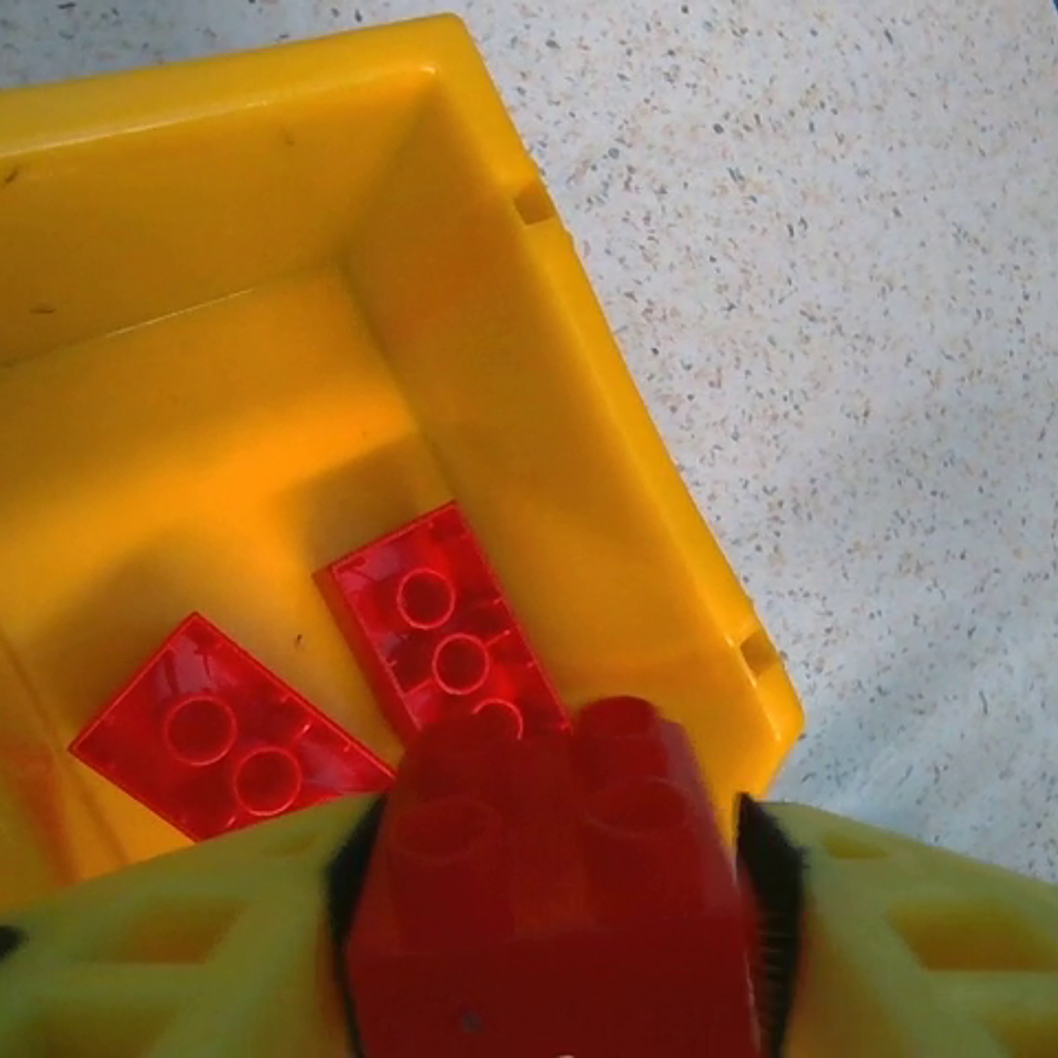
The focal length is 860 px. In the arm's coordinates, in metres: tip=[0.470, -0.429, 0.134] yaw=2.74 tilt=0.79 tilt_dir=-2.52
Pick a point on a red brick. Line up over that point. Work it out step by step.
Red brick: at (547, 948)
Going straight down, the gripper lands at: (567, 842)
Offset right in the picture ≈ -0.014 m
Offset up in the picture ≈ -0.003 m
Picture right, in the arm's axes = (cos(yaw), sin(yaw)) = (cos(2.74), sin(2.74)) = (-0.920, 0.391)
Picture up, in the arm's axes = (-sin(yaw), cos(yaw)) = (-0.391, -0.920)
Move = offset right × picture right + offset up × picture up = -0.014 × (-0.920, 0.391) + (-0.003) × (-0.391, -0.920) = (0.014, -0.003) m
Target = tip + move = (0.470, -0.429) + (0.014, -0.003) = (0.484, -0.432) m
Length of the move = √(0.014² + (-0.003)²) = 0.014 m
Already lined up (within 0.02 m)? 0.014 < 0.02, so yes
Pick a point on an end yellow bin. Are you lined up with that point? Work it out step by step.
End yellow bin: at (589, 466)
Going straight down, the gripper lands at: (567, 842)
Offset right in the picture ≈ 0.031 m
Offset up in the picture ≈ 0.058 m
Picture right, in the arm's axes = (cos(yaw), sin(yaw)) = (cos(2.74), sin(2.74)) = (-0.920, 0.391)
Picture up, in the arm's axes = (-sin(yaw), cos(yaw)) = (-0.391, -0.920)
Move = offset right × picture right + offset up × picture up = 0.031 × (-0.920, 0.391) + 0.058 × (-0.391, -0.920) = (-0.051, -0.041) m
Target = tip + move = (0.470, -0.429) + (-0.051, -0.041) = (0.419, -0.470) m
Length of the move = √((-0.051)² + (-0.041)²) = 0.065 m
Lined up (within 0.02 m)? 0.065 ≥ 0.02, so no
